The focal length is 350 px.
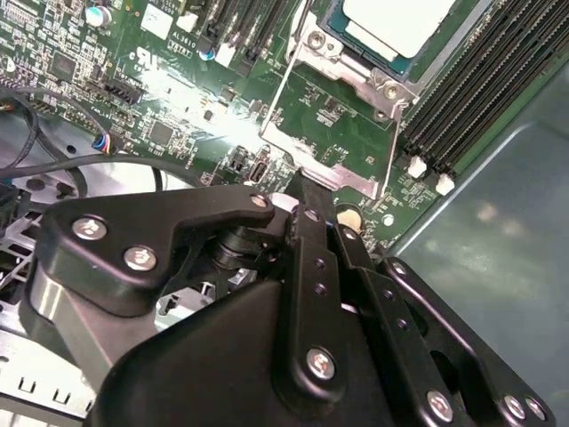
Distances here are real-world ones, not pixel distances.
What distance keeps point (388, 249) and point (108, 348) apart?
20.5 centimetres

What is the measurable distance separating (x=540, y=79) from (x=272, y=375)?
203mm

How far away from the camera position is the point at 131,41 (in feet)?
0.583

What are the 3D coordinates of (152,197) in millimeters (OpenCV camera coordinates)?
(-34, -3, 91)

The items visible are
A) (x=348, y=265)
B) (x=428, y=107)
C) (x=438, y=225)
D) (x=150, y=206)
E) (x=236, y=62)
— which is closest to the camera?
(x=150, y=206)

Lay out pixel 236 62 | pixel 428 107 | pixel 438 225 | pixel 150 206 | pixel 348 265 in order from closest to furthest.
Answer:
1. pixel 150 206
2. pixel 348 265
3. pixel 236 62
4. pixel 428 107
5. pixel 438 225

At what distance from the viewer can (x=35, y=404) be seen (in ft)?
0.666

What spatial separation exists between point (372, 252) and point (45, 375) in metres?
0.206

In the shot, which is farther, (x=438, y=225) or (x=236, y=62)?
(x=438, y=225)

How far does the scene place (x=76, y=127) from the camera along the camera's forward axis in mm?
202

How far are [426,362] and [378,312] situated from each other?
0.016 metres

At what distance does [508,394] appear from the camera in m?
0.086

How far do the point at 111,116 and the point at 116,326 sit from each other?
0.164 meters

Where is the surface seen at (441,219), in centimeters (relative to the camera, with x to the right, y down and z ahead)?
(9.5, 0.5, 21.1)

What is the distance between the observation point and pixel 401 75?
0.177 meters

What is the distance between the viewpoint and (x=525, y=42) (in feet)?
0.559

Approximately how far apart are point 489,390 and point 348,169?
14.2 cm

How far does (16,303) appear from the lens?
0.174 metres

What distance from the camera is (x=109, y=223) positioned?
75 millimetres

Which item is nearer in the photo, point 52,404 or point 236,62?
point 236,62

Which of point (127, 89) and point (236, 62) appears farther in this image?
point (127, 89)

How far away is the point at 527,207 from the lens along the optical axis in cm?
16.7

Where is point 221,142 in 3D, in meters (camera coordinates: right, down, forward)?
(-0.036, -0.039, 0.205)
